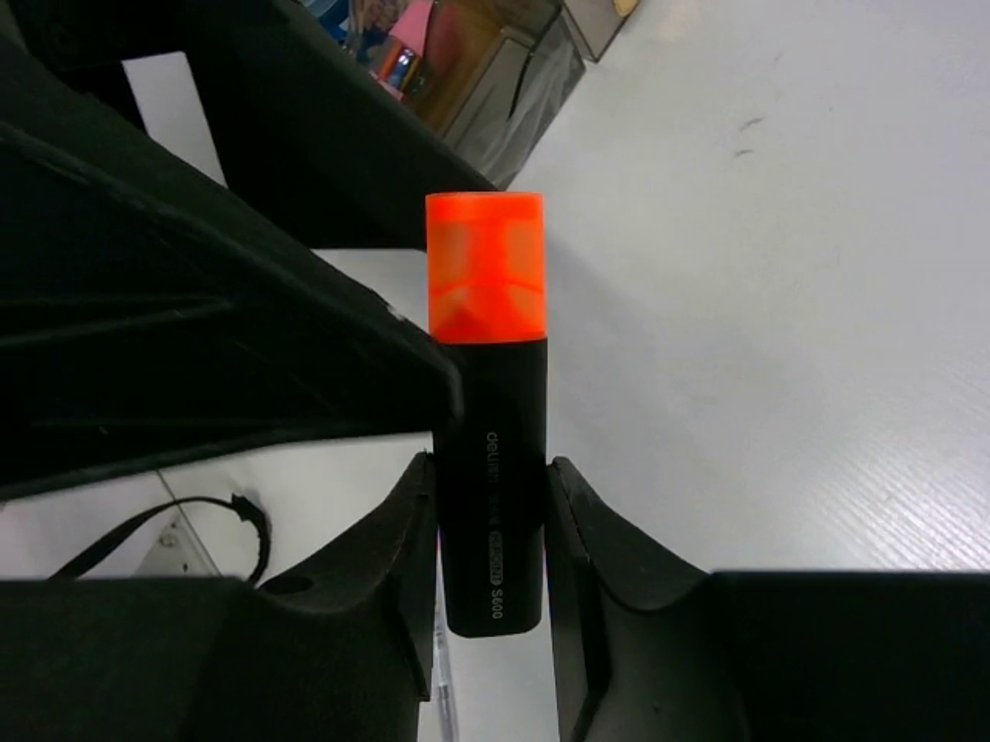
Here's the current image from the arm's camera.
<question>How wide should I open the fingers to get around the orange cap? I need it in millimetres. Tell me briefly.</question>
<answer>The span of the orange cap from edge to edge is 25 millimeters.</answer>
<question>Give the depth of the orange cap relative to the camera. I need it in millimetres. Tell me briefly.</question>
<answer>The depth of the orange cap is 129 millimeters.</answer>
